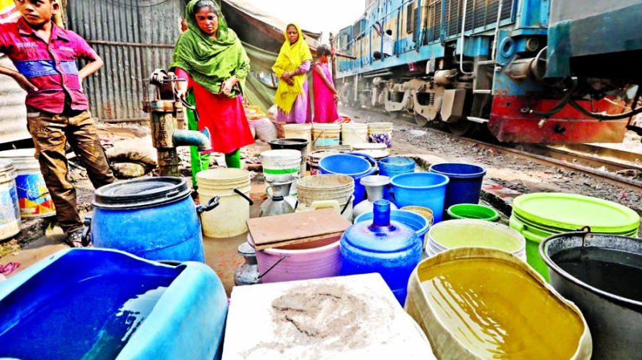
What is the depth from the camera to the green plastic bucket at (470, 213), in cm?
270.1
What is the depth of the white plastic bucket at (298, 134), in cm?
462.1
